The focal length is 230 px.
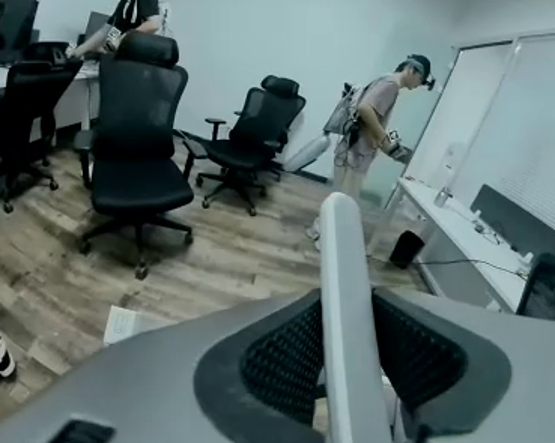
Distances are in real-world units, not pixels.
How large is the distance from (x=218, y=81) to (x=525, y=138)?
318.8 centimetres

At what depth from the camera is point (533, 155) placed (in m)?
0.832

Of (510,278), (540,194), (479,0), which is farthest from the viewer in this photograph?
(479,0)

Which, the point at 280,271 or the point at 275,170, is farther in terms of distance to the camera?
the point at 275,170

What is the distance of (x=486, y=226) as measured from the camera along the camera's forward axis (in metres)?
1.160

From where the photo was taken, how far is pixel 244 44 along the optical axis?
7.446 ft

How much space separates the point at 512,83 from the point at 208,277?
272.1 cm

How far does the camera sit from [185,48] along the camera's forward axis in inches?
92.43

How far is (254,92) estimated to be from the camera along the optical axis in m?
2.095

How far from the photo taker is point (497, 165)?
3.770 ft

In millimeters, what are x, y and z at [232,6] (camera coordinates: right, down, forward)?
(-729, -2422, 2044)

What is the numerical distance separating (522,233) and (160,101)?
2.404 meters

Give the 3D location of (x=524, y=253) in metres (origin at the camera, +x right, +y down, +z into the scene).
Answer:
(1.408, 0.276, 0.850)

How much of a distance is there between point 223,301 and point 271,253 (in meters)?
0.537

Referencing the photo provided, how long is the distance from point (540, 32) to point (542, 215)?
5.072 feet

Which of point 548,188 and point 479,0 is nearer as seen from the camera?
point 548,188

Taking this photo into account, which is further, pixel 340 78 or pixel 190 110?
pixel 190 110

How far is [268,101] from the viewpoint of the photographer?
2116mm

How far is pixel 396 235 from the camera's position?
237.7 centimetres

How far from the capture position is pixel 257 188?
2.472m

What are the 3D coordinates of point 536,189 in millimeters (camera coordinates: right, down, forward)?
(1571, -121, 813)

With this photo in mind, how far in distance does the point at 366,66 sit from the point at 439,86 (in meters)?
1.015

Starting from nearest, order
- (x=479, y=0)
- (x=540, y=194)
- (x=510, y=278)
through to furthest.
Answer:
(x=510, y=278) < (x=540, y=194) < (x=479, y=0)
